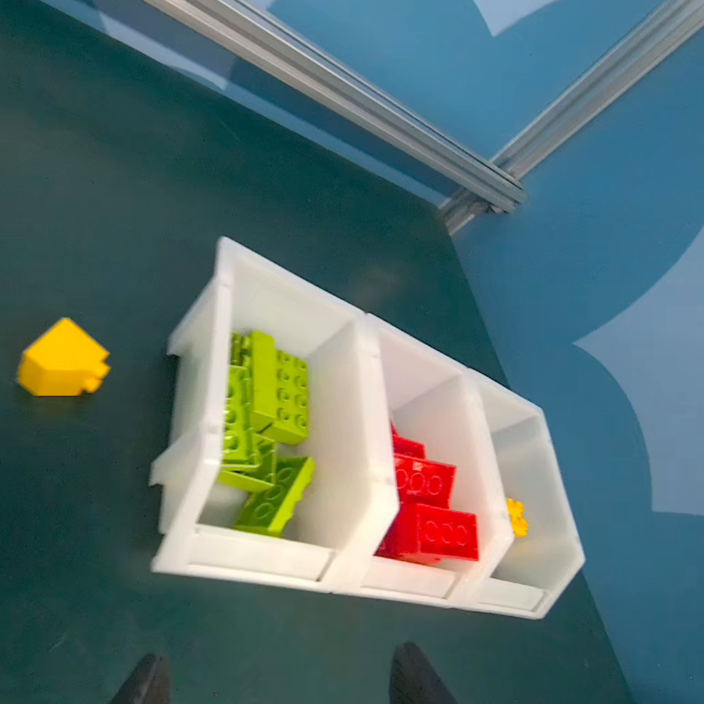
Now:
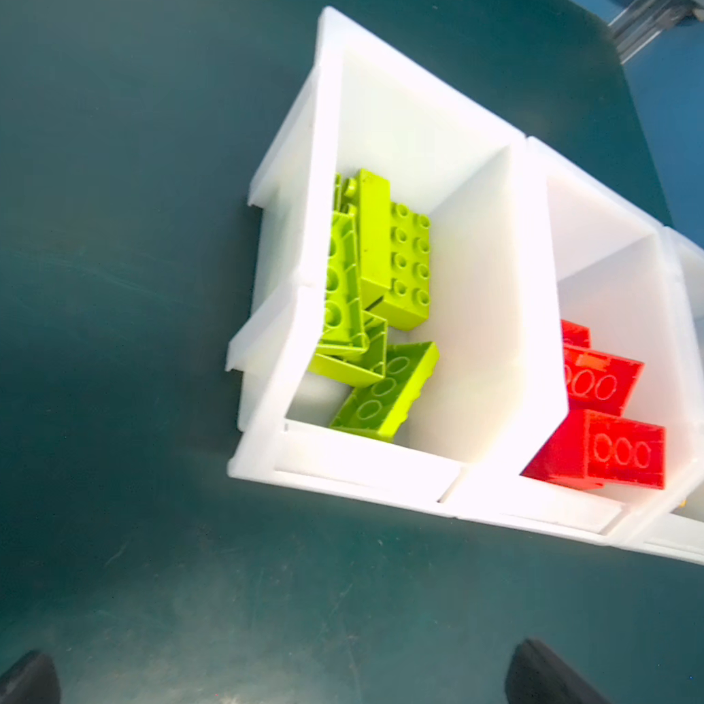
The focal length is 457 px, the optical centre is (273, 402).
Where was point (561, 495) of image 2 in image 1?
[409, 569]
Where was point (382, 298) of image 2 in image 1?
[271, 424]
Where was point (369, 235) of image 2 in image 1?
[259, 378]
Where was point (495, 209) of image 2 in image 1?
[347, 361]
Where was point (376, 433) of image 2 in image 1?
[267, 530]
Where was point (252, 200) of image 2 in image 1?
[170, 351]
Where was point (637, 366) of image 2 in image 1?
[453, 469]
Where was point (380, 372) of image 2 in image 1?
[271, 481]
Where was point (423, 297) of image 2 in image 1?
[302, 421]
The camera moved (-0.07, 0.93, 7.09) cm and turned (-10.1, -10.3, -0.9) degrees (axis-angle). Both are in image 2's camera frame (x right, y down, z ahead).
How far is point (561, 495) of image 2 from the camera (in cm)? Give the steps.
Match in image 1: (409, 569)
Lens distortion: small, but non-square pixels can throw off triangulation
Depth: about 23.0 cm
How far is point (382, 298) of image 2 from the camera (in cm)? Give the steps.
Match in image 1: (271, 424)
Lens distortion: small, but non-square pixels can throw off triangulation
Depth: about 23.5 cm
